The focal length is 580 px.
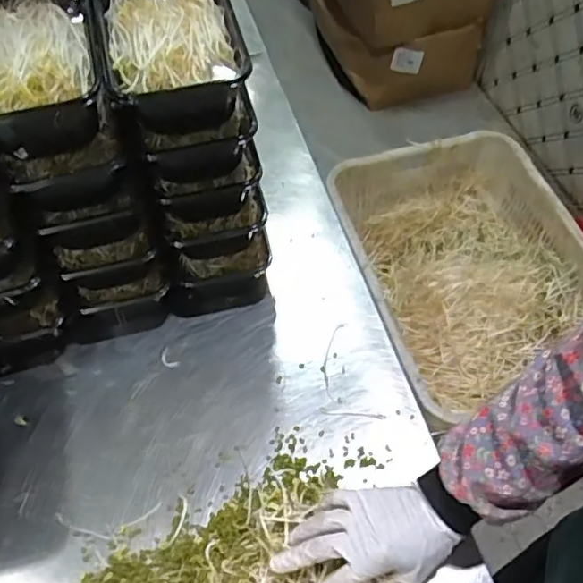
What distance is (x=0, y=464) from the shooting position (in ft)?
2.050

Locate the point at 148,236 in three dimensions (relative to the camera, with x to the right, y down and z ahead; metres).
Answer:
(-0.162, -0.062, 0.659)

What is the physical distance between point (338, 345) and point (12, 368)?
15.23 inches

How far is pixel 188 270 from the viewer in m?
0.702

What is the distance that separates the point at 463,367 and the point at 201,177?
2.200 feet

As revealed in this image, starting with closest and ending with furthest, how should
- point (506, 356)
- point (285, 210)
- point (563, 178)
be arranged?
point (285, 210) < point (506, 356) < point (563, 178)

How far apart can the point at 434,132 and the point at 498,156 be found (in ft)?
3.427

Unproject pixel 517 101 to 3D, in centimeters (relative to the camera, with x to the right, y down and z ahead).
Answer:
(80.5, -67.7, 205.0)

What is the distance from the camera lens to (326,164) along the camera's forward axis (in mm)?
2242

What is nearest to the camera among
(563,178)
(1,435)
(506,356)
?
(1,435)

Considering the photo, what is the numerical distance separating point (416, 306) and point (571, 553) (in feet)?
2.741

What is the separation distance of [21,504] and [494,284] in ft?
2.820

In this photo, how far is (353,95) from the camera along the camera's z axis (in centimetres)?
225.9

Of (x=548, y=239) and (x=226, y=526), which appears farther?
(x=548, y=239)

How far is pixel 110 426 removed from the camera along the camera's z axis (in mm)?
647

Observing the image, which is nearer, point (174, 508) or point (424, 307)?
point (174, 508)

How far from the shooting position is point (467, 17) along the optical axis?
2.164 metres

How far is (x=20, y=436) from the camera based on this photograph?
642mm

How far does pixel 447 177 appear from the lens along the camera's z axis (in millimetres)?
1298

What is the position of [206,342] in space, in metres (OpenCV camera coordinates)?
(-0.104, 0.062, 0.702)

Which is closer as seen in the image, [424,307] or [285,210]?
[285,210]

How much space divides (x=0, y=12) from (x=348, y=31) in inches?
63.96

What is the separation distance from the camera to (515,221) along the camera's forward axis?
4.129ft
